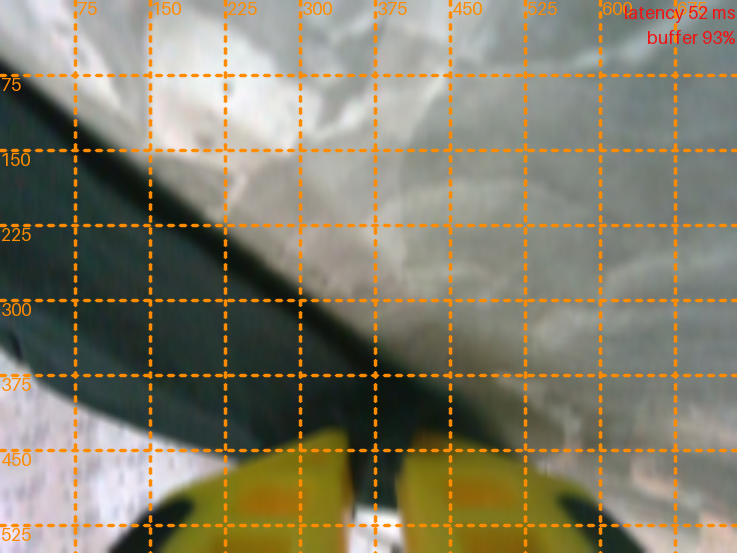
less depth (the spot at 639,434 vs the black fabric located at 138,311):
The spot at 639,434
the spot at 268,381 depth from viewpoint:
9.7 cm
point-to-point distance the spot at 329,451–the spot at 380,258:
3.8 cm
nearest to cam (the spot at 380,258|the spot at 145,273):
The spot at 380,258
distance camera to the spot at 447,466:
7.2 cm
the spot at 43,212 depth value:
9.0 cm
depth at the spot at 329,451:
7.8 cm
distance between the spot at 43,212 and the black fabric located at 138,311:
2.7 cm
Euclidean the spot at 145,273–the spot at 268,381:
3.4 cm
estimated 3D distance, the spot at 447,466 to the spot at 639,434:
2.8 cm
